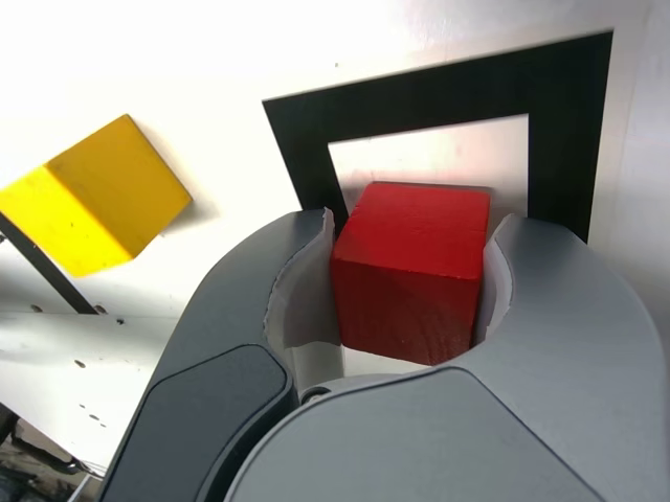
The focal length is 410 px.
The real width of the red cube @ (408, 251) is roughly 3.8 cm.
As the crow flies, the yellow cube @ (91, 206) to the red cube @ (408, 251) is 10.4 cm.
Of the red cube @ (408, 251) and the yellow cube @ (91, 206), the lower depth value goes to the red cube.
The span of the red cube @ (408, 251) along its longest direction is 5.5 cm.
